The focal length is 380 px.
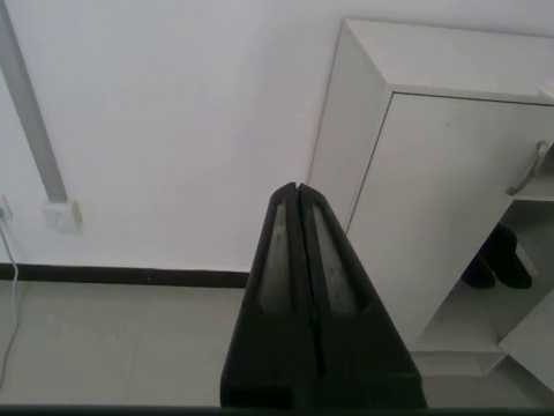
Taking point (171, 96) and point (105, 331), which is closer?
point (171, 96)

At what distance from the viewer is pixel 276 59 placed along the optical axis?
611 millimetres

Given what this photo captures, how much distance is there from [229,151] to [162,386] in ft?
1.69

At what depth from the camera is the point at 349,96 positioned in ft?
1.72

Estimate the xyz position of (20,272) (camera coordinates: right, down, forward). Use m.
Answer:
(-0.634, 0.158, 0.911)

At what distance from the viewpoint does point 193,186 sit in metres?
0.77

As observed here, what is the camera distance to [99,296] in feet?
3.02

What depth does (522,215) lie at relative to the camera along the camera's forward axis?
79.2cm

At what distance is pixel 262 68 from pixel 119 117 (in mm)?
266

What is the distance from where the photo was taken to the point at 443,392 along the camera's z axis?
85.6 cm

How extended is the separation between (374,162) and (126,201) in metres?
0.56

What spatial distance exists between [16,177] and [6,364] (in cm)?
40.8

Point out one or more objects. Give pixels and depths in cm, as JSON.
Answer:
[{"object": "white cabinet", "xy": [453, 58], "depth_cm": 45.8}]

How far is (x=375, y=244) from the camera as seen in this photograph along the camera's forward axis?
529mm

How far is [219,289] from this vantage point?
3.183 ft

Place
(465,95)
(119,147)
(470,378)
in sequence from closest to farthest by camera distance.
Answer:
(465,95) → (119,147) → (470,378)

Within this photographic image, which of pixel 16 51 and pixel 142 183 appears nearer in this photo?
pixel 16 51

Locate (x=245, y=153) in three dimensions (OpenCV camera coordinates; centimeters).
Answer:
(-6.1, -10.5, 72.2)
